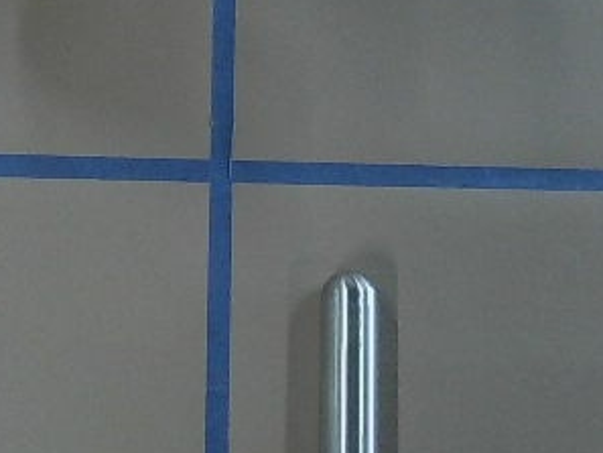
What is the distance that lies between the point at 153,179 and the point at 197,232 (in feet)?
0.097

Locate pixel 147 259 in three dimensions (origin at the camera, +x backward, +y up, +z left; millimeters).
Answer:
(-398, -14, 66)

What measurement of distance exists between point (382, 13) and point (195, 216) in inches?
4.81

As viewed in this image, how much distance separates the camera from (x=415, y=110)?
42.0 centimetres

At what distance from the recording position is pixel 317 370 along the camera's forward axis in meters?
0.405

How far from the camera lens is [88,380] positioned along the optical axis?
1.281ft

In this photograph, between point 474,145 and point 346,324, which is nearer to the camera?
point 346,324

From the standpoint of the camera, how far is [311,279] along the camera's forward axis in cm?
40.8

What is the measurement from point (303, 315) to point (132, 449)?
0.092 m

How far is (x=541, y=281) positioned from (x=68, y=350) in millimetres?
207

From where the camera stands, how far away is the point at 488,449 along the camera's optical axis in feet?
1.355

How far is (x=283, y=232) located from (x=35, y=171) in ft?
0.356

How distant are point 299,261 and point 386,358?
0.185ft

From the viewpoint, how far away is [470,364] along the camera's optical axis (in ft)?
1.362

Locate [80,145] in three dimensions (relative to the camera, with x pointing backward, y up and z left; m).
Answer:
(-0.398, 0.035, 0.094)

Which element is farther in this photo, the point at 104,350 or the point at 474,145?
the point at 474,145

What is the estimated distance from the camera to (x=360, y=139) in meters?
0.416

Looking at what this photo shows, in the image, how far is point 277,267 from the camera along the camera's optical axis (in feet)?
1.332

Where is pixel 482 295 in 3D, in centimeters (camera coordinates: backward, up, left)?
(-41.8, -3.0, -7.8)

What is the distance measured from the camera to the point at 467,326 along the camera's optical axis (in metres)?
0.416
